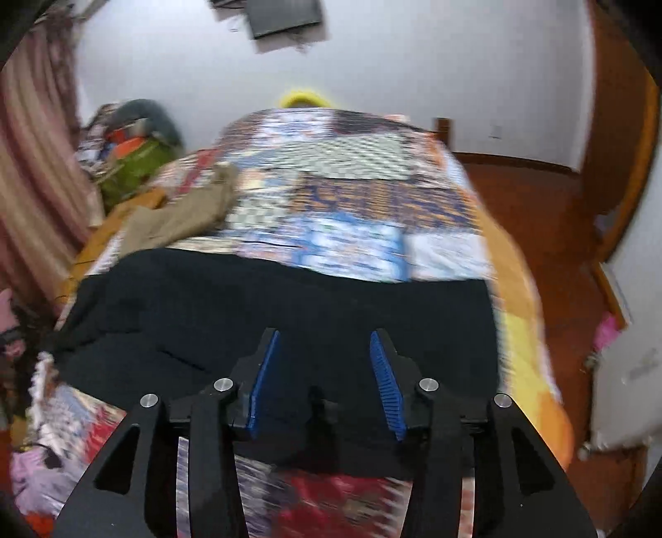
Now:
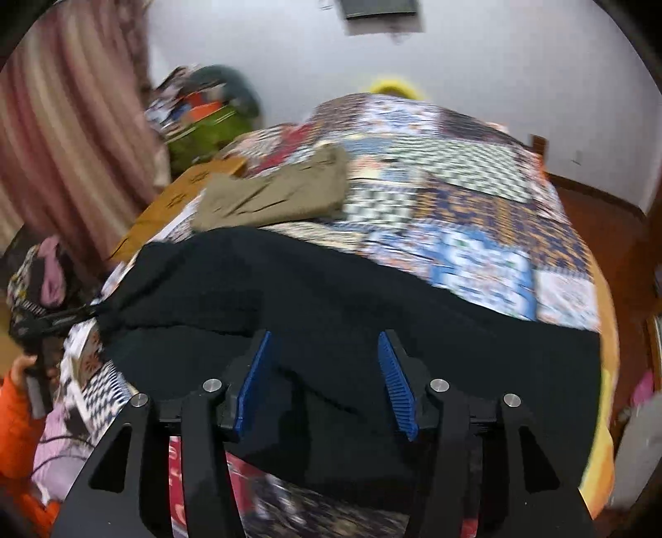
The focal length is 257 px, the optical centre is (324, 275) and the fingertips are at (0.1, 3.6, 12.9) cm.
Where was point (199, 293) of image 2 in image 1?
[119, 309]
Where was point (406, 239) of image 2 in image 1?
[278, 234]
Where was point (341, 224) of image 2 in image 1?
[225, 233]
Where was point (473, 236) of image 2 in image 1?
[341, 218]
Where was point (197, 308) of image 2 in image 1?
[119, 323]
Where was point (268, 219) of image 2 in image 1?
[171, 239]
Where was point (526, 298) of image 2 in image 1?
[397, 262]
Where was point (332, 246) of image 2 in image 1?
[215, 252]
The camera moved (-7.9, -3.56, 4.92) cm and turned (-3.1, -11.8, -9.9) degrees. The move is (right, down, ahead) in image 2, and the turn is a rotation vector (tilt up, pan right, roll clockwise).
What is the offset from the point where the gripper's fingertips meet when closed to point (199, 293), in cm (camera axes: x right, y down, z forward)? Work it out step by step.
Match in image 1: (119, 309)
Lens distortion: too large to triangulate
Depth ≈ 24.3 cm
Right of the camera ≈ -12.9 cm
Down from the camera ≈ 1.8 cm
From the fingertips = (right, down, depth) − fingertips = (-12.9, 1.8, 24.3) − (0.1, 3.6, 12.9) = (-13.0, -1.8, 11.4) cm
Is that point where the fingertips would close? no
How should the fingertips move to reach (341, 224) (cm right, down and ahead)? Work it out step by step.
Match in image 1: (225, 233)
Lens distortion: too large to triangulate
Depth ≈ 33.3 cm
Right of the camera = (x − centre x) × depth / focal length = (341 − 324) × 33.3 / 257 = 2.2 cm
Down from the camera = (y − centre y) × depth / focal length = (224 − 275) × 33.3 / 257 = -6.6 cm
From the fingertips = (right, down, depth) − fingertips = (2.2, -6.6, 33.3) − (0.1, 3.6, 12.9) = (2.1, -10.2, 20.4) cm
Is that point where the fingertips would close? no
